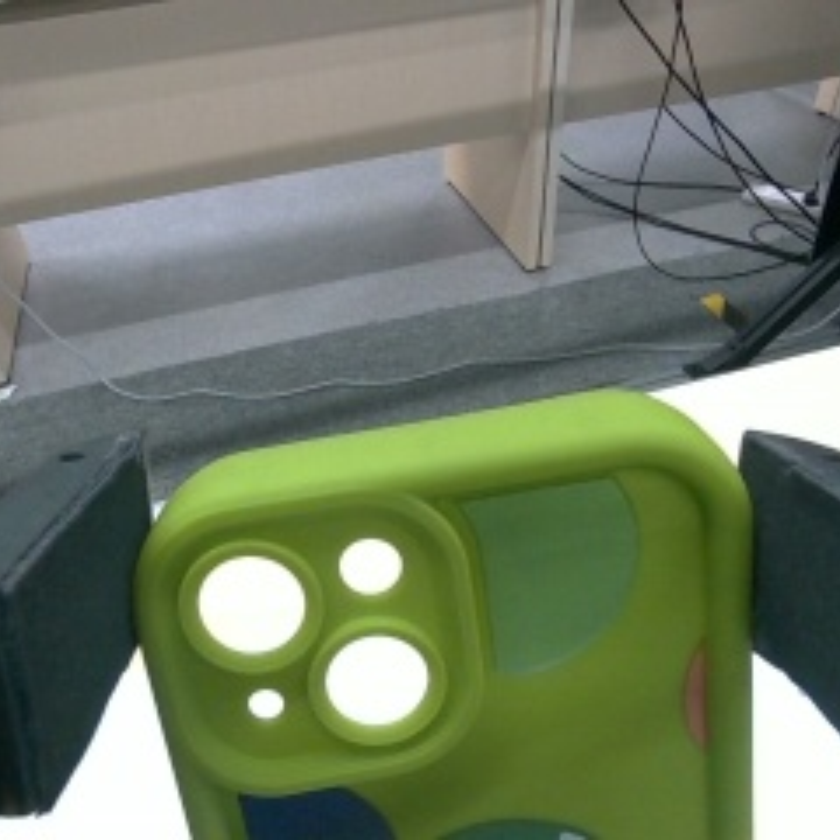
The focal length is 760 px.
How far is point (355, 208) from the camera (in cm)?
204.4
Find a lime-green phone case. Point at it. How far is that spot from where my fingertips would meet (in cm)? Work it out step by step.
Where the fingertips would meet: pixel (440, 471), depth ~ 11.4 cm
Lime-green phone case: pixel (442, 593), depth ~ 8.8 cm
Forward = object depth - fingertip depth = 8.8 - 11.4 = -2.6 cm
Right of the fingertips ~ -0.2 cm
Down from the fingertips ~ 1.3 cm
Straight-line distance = sqrt(forward**2 + right**2 + down**2) = sqrt((-2.6)**2 + (-0.2)**2 + 1.3**2) = 2.9 cm
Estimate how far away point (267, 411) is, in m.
1.437
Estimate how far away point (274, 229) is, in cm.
198.9
